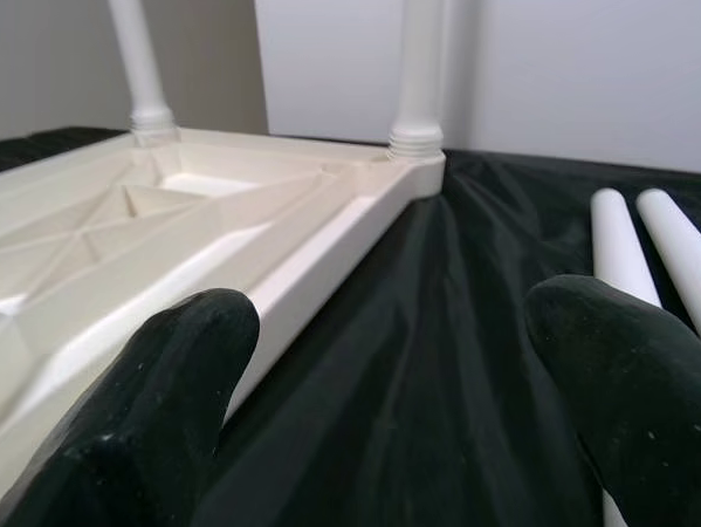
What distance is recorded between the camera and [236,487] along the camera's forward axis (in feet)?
0.62

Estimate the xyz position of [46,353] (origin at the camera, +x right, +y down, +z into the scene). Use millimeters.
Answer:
(-168, 49, 260)

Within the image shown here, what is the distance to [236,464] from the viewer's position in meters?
0.20

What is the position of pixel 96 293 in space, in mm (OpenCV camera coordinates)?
(-159, 19, 294)

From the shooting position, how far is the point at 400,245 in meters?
0.37

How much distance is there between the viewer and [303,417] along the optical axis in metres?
0.22

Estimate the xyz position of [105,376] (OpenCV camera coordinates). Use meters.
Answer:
(-0.035, 0.016, 0.068)

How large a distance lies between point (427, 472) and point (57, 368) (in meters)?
0.20

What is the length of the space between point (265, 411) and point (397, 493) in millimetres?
74

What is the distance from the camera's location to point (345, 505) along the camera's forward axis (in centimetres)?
18.1

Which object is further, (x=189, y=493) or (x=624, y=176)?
(x=624, y=176)

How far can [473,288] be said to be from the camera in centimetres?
31.9

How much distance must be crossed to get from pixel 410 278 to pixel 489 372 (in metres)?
0.10

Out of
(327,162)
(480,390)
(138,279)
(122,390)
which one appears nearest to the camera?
(122,390)

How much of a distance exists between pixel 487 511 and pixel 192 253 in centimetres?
27.0

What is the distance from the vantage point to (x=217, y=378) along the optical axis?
0.263 ft

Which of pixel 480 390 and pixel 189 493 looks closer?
pixel 189 493

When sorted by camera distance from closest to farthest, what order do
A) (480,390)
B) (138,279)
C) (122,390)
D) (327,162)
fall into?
(122,390) < (480,390) < (138,279) < (327,162)

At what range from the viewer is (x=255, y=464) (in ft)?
0.65

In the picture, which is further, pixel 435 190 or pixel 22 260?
pixel 435 190

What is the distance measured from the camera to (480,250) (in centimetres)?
36.9

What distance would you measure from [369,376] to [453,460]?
63 millimetres

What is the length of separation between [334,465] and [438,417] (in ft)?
0.18
